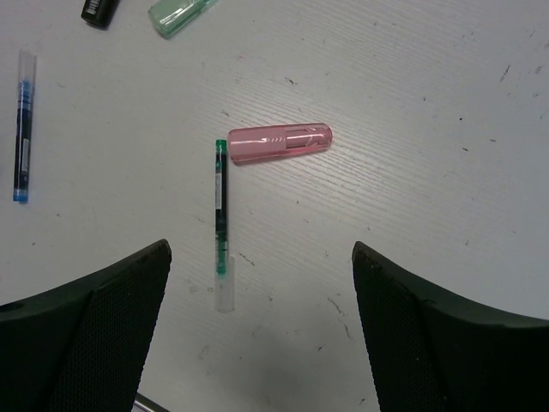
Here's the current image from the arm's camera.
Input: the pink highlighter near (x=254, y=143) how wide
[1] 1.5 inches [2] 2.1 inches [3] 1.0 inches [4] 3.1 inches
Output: 3
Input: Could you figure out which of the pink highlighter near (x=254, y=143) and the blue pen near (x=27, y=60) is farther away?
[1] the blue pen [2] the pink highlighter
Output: 1
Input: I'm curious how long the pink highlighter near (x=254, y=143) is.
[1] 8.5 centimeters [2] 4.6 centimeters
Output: 1
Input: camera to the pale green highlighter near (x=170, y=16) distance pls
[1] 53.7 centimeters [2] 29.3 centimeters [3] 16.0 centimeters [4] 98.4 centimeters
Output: 2
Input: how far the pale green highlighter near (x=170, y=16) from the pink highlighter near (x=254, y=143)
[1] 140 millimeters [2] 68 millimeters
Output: 1
